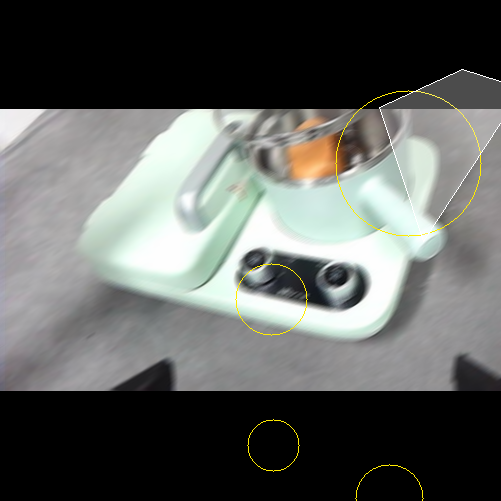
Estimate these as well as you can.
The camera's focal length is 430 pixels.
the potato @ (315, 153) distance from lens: 0.40 meters.
